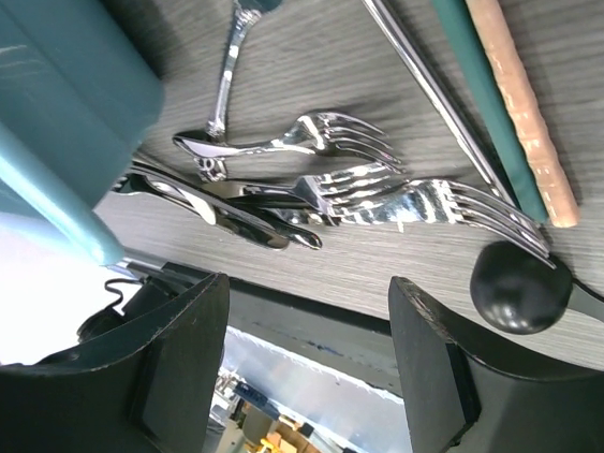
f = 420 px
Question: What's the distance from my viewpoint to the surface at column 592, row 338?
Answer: Roughly 178 millimeters

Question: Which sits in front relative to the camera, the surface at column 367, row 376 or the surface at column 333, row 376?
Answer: The surface at column 367, row 376

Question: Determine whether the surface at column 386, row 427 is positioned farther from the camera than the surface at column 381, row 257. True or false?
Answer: True

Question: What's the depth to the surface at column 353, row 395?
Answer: Roughly 477 millimeters

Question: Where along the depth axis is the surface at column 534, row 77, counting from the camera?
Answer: Roughly 112 millimeters

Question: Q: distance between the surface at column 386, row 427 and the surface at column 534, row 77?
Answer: Roughly 490 millimeters

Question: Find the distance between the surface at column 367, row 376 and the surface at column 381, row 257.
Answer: Roughly 204 millimeters

